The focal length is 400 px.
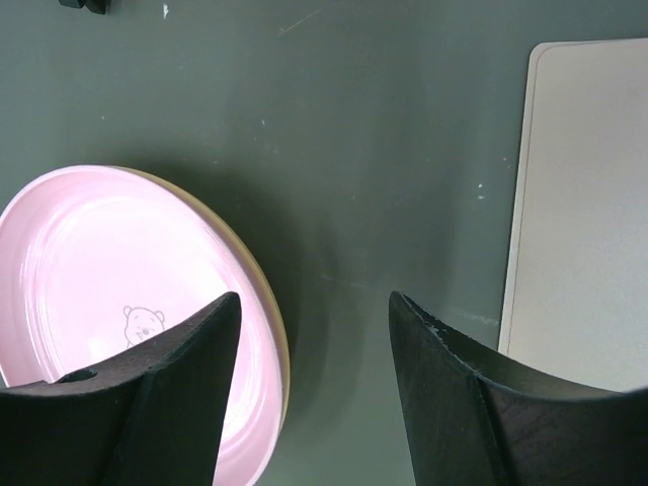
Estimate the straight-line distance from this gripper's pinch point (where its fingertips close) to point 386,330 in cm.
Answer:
6.9

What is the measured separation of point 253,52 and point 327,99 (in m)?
0.04

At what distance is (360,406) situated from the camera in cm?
21.6

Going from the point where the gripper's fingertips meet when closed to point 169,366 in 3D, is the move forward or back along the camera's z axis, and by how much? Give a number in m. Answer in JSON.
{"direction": "back", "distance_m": 0.068}

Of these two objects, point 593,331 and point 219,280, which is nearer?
point 593,331

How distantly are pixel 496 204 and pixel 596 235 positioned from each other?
0.04 metres

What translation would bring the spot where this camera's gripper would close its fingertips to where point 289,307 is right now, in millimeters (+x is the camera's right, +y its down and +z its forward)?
(-15, 13, 67)

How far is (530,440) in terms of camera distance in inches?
2.10

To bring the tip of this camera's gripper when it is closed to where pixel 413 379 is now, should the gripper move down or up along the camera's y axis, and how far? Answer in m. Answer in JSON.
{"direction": "down", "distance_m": 0.018}

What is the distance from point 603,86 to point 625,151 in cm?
2.7

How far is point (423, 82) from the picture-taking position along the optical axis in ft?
0.57

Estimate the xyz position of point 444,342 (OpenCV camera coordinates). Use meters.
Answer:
(0.029, 0.023, 0.095)

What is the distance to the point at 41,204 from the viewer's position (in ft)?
0.69

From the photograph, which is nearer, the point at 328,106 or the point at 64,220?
the point at 328,106

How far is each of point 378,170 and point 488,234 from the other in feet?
0.19

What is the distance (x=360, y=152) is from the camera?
0.19 m

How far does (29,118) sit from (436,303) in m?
0.26

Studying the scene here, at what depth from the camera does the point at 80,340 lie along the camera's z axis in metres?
0.25

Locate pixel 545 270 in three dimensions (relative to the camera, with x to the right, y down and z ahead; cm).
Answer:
(9.7, 1.1, 17.3)

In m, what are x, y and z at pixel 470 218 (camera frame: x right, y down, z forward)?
(0.067, -0.013, 0.181)

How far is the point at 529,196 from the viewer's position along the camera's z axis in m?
0.17

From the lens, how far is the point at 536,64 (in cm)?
16.0

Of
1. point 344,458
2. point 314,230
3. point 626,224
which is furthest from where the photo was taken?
point 344,458

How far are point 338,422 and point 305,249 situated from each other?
0.330ft

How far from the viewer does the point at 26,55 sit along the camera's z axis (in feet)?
0.75

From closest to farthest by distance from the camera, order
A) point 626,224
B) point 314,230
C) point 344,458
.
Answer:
1. point 626,224
2. point 314,230
3. point 344,458

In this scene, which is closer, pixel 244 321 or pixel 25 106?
pixel 244 321
